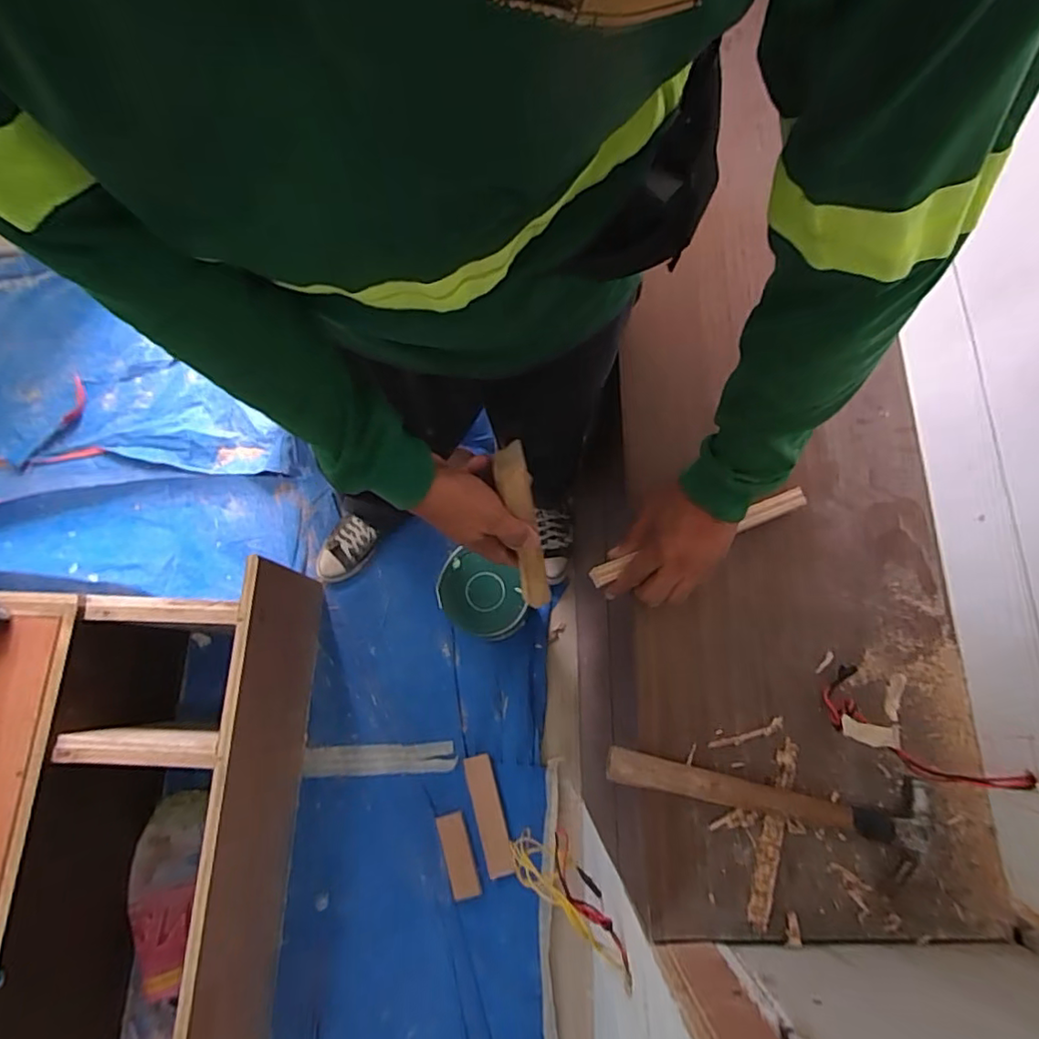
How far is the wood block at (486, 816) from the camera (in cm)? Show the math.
Endpoints: (475, 755), (504, 877)
Physical span ≈ 25.0 cm
Apparent span = √((504 − 475)² + (877 − 755)²) = 125 px
Focal length ≈ 580 px
Distance = focal length × physical span / apparent span = 580 × 25.0 / 125 = 116.0 cm
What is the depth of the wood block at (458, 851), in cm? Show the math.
Endpoints: (448, 813), (468, 899)
Physical span ≈ 17.6 cm
Apparent span = √((468 − 448)² + (899 − 813)²) = 88 px
Distance = focal length × physical span / apparent span = 580 × 17.6 / 88 = 116.0 cm
